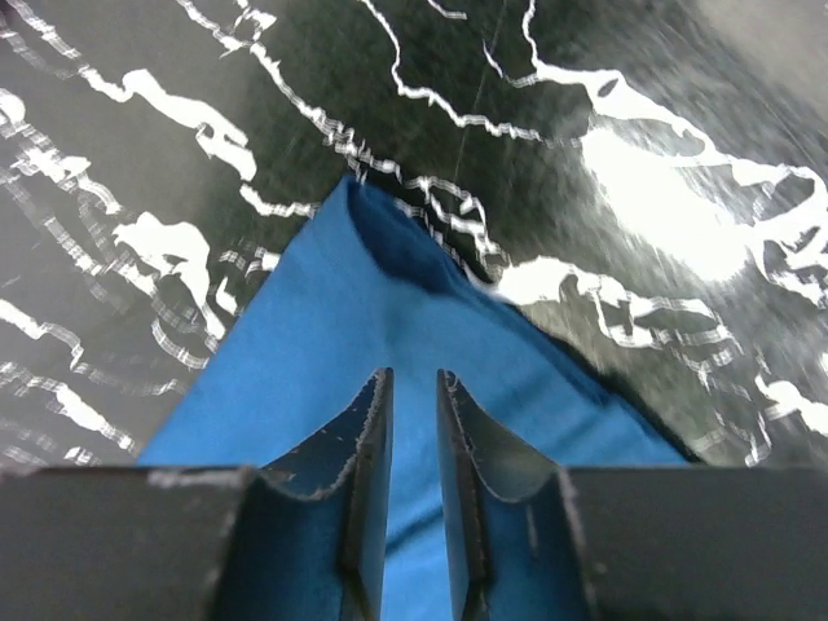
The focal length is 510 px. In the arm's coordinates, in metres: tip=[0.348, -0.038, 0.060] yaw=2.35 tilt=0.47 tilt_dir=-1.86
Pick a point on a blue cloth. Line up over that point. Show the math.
Blue cloth: at (364, 294)
Going straight down, the gripper lands at: (442, 317)
Offset right in the picture ≈ -0.030 m
Offset up in the picture ≈ 0.007 m
Picture right, in the arm's axes = (cos(yaw), sin(yaw)) = (cos(2.35), sin(2.35)) = (-0.703, 0.711)
Picture up, in the arm's axes = (-sin(yaw), cos(yaw)) = (-0.711, -0.703)
Move = offset right × picture right + offset up × picture up = -0.030 × (-0.703, 0.711) + 0.007 × (-0.711, -0.703) = (0.016, -0.026) m
Target = tip + move = (0.348, -0.038) + (0.016, -0.026) = (0.364, -0.064) m
Distance to move = √(0.016² + (-0.026)²) = 0.031 m
Already lined up (within 0.02 m)? 0.031 ≥ 0.02, so no
